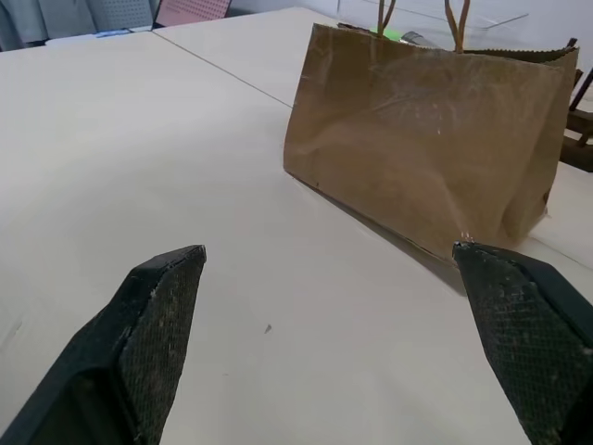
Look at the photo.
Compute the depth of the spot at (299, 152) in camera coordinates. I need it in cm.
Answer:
32.3 centimetres.
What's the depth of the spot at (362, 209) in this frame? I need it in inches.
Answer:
11.4 inches.
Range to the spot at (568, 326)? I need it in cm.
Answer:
6.1 centimetres.
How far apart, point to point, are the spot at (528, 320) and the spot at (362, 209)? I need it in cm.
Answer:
22.1 centimetres.
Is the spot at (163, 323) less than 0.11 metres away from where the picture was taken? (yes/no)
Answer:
Yes.
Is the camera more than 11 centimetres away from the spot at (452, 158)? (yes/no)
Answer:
Yes.
